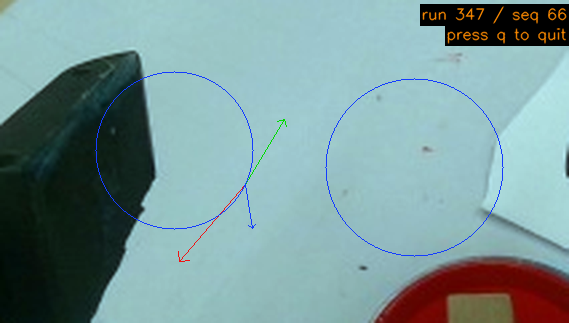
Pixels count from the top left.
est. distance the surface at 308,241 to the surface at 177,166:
7.4 cm
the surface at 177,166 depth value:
25.2 cm
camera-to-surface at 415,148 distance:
21.1 cm
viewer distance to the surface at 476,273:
16.4 cm
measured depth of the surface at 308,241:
20.8 cm
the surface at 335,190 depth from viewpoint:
21.5 cm
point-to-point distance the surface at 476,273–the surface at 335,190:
6.6 cm
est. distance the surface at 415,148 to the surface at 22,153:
15.9 cm
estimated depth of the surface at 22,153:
7.3 cm
